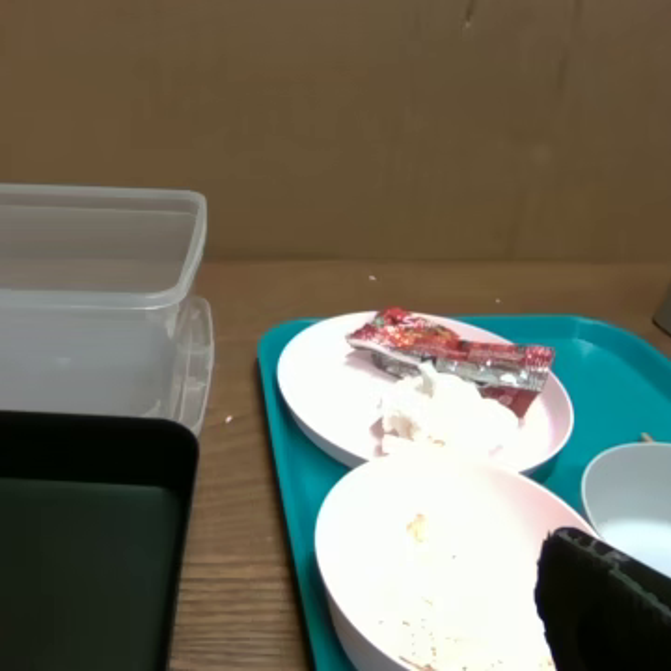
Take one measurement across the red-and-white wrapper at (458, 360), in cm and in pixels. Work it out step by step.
Actual size ~ 13.1 cm
Edge pixels: (353, 332), (543, 384)
Size in pixels = sqrt((543 - 353)**2 + (384 - 332)**2) = 197 px
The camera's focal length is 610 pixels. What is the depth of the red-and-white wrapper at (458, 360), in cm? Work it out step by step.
Distance = focal length * actual size / size in pixels = 610 * 13.1 / 197 = 40.6 cm
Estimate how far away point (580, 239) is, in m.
0.64
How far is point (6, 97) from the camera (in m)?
0.52
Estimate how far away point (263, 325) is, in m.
0.50
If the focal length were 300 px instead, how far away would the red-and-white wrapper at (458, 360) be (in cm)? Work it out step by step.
Distance = focal length * actual size / size in pixels = 300 * 13.1 / 197 = 19.9 cm
